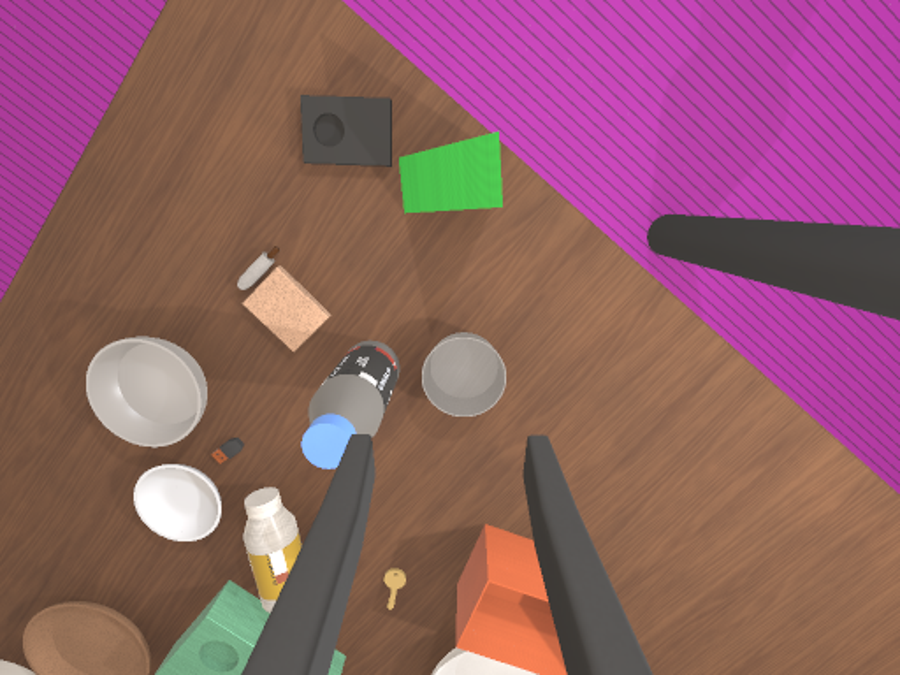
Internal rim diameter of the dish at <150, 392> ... 3.6in
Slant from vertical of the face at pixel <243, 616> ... 0°
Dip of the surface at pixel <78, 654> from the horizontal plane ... 0°
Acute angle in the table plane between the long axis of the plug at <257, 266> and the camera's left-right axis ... 43°
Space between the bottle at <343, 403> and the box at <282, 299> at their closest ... 1.2in
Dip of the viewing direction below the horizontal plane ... 74°
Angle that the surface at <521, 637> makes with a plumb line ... 0°
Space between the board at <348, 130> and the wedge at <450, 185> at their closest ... 0.2in
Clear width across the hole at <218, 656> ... 1.5in
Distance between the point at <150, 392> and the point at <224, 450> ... 3.2in
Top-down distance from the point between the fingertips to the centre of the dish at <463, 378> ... 3.6in
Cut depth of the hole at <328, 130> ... 0.3in
